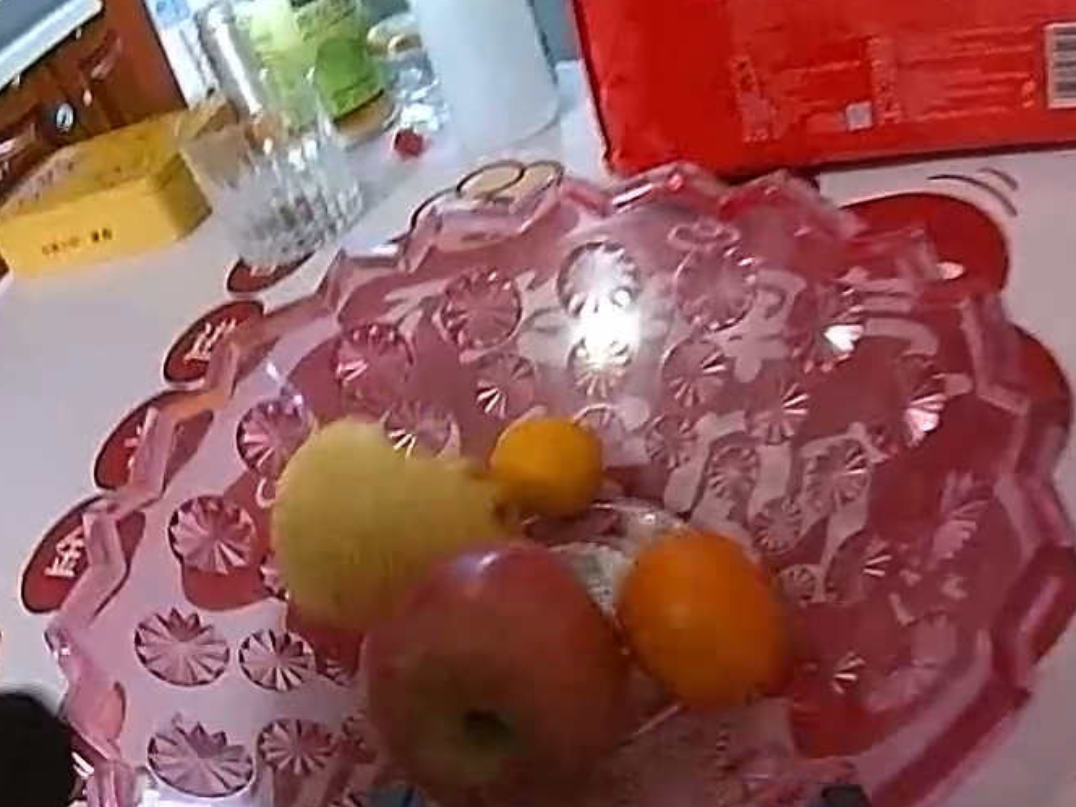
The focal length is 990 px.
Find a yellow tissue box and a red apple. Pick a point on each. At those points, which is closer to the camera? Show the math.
Yellow tissue box: at (122, 193), depth ≈ 53.5 cm
Red apple: at (499, 676), depth ≈ 22.4 cm
Compare the depths: 22.4 < 53.5
Closer: red apple
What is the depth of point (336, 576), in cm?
24.9
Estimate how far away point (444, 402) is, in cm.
34.5
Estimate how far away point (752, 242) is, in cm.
30.9
